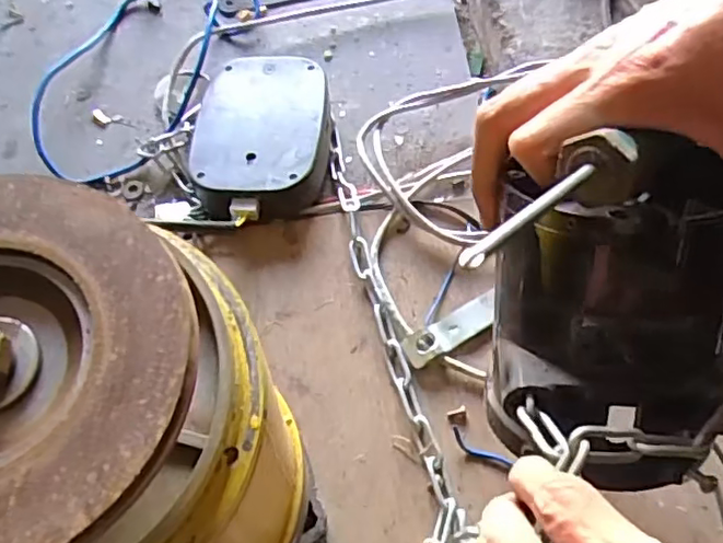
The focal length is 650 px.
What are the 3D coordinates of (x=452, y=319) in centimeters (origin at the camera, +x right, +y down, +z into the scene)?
(6.0, 3.2, 43.4)

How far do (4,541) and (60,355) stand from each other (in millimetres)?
39

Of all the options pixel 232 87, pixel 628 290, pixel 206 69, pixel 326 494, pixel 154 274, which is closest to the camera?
pixel 154 274

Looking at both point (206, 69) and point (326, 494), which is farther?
point (206, 69)

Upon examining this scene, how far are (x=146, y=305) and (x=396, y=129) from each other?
1.395ft

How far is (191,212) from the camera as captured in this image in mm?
482

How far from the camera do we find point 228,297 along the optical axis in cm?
17.9

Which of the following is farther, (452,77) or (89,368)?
(452,77)

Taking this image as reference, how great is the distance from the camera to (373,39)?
1.924 ft

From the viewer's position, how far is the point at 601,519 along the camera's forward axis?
0.18 meters

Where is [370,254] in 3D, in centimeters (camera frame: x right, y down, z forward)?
(0.6, -1.2, 45.2)

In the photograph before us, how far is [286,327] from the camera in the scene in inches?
17.01

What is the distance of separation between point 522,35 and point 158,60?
316 mm

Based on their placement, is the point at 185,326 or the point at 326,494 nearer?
the point at 185,326

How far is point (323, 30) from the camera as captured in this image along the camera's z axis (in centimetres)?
59.0

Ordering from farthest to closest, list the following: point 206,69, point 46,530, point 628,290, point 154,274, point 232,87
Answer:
point 206,69, point 232,87, point 628,290, point 154,274, point 46,530

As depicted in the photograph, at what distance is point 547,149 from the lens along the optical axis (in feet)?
0.82

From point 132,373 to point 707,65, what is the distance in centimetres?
21.6

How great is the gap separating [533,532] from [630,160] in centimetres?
12.8

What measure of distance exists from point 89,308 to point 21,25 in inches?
22.37

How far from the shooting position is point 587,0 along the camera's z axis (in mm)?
577

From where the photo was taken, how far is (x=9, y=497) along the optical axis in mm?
122

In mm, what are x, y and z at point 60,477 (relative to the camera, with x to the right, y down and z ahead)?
(-57, 39, 124)
